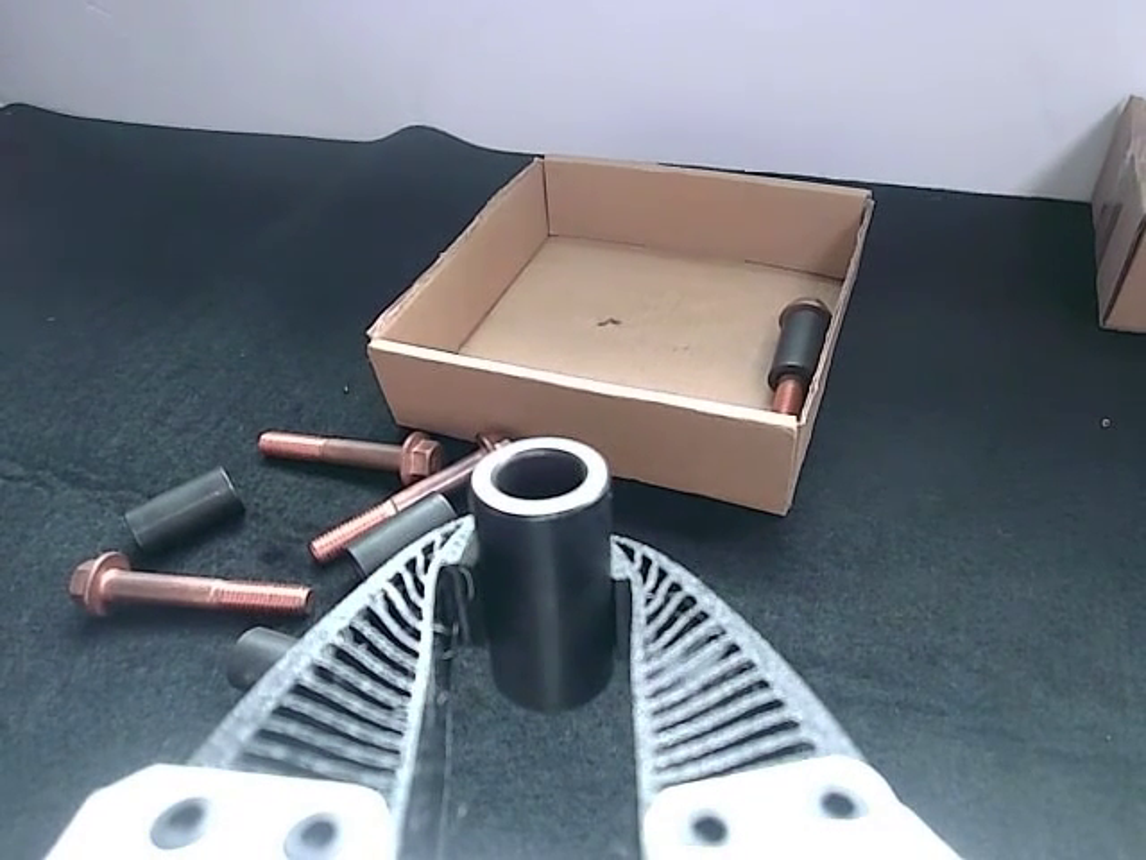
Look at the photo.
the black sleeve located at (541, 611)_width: 20 millimetres
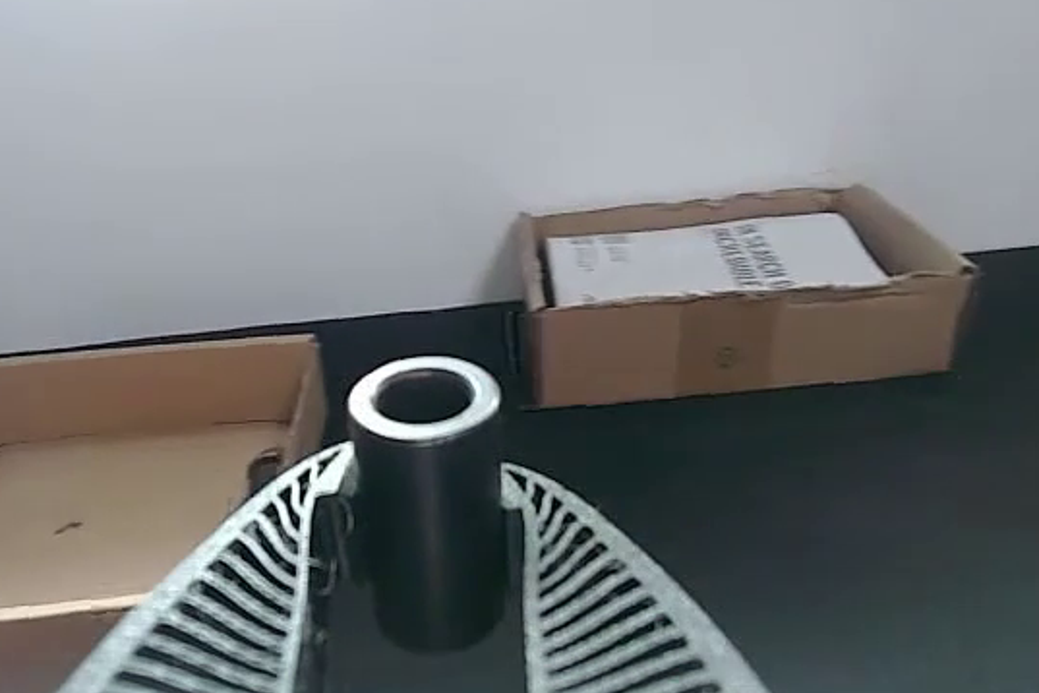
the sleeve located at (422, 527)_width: 22 millimetres
